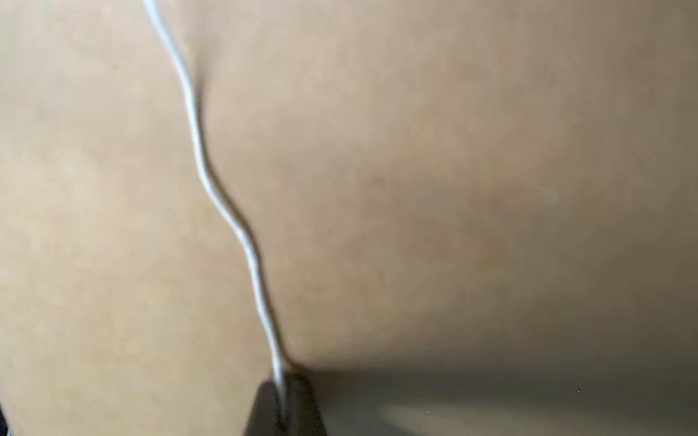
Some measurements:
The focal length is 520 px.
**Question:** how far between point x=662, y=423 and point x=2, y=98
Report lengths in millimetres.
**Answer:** Approx. 106 millimetres

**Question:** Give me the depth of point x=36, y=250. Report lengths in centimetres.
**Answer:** Approx. 8.9 centimetres

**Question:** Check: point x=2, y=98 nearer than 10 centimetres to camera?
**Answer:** Yes

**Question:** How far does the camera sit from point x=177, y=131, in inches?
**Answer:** Approx. 2.8 inches

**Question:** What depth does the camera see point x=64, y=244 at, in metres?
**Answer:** Approx. 0.087 metres

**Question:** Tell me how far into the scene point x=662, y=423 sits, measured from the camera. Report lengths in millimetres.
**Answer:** Approx. 84 millimetres

